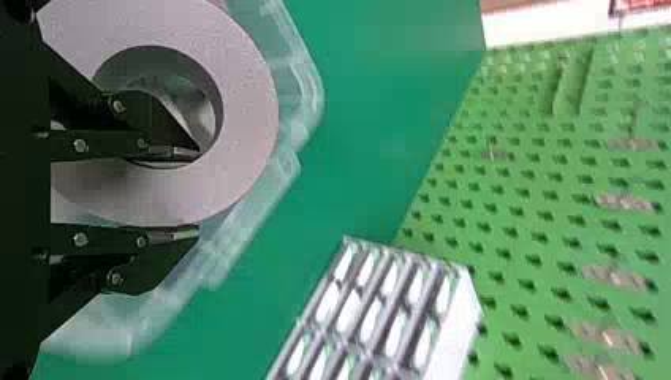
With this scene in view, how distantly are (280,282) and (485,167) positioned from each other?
537mm

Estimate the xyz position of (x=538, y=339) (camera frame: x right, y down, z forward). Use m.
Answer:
(0.311, 0.226, 0.522)

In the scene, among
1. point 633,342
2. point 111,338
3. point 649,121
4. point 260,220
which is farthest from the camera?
point 649,121

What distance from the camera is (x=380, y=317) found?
0.489 m

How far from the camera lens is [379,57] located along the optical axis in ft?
2.100

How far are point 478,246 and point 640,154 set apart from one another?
34.8 cm

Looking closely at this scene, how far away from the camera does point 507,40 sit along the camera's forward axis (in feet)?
3.960

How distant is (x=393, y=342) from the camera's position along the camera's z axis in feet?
1.508

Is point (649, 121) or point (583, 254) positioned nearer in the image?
point (583, 254)

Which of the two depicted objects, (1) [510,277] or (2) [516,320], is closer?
(2) [516,320]

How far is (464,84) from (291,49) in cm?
80.0

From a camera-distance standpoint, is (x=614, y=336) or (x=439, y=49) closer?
(x=614, y=336)

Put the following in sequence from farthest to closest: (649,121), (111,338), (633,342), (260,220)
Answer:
(649,121) > (633,342) > (260,220) > (111,338)

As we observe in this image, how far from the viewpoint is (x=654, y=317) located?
480 millimetres

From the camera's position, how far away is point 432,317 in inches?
17.98

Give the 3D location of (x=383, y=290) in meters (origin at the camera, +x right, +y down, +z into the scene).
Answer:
(0.070, 0.146, 0.514)

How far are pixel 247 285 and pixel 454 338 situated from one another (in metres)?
0.299

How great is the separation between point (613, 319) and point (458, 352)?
23.4cm

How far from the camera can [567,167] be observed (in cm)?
69.0

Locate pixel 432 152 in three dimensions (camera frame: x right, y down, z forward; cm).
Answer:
(24.1, -10.2, 86.0)

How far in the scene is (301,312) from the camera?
1.823ft

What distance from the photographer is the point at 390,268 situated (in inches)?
21.12

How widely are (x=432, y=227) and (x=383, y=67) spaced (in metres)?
0.347
